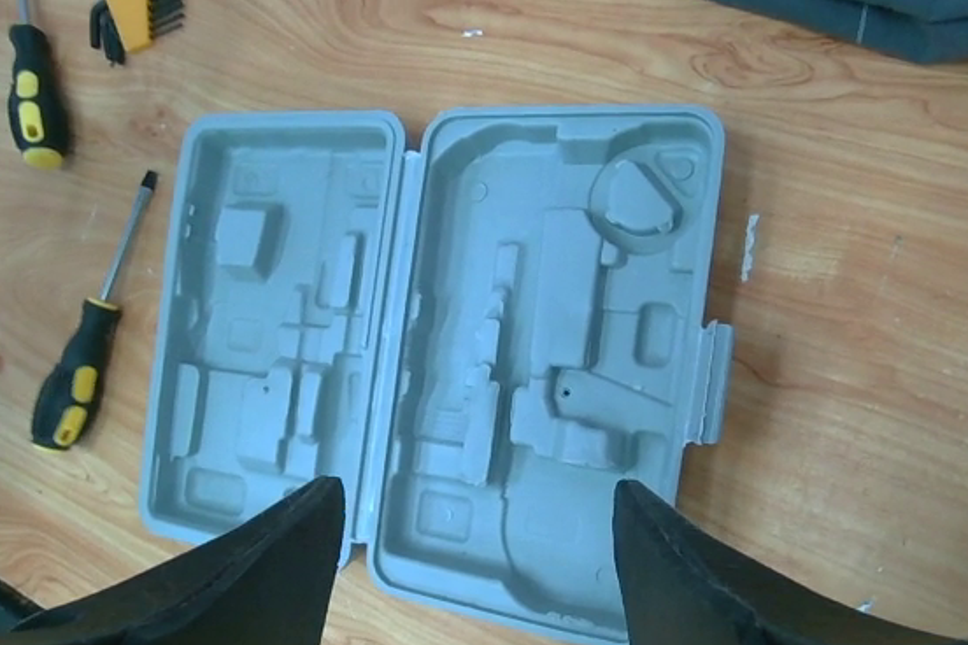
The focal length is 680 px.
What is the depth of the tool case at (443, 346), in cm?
27.6
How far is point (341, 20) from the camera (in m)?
0.33
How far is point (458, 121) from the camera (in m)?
0.28
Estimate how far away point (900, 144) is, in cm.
24.4
